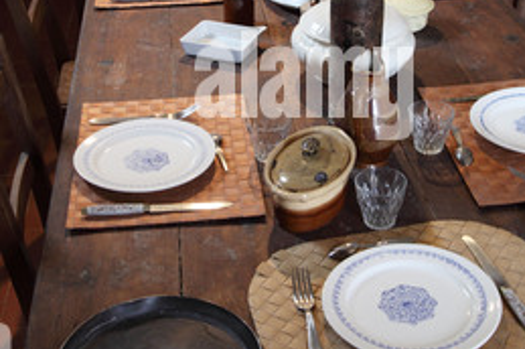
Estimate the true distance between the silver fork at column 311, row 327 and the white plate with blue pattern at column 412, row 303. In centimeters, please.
14.4 centimeters.

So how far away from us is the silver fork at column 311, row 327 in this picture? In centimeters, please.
177.7 centimeters.

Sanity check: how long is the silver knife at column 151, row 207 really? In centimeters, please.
22.4 centimeters.

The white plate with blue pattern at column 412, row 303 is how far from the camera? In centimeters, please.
180.9 centimeters.

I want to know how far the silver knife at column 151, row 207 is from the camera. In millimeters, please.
1998 millimeters.

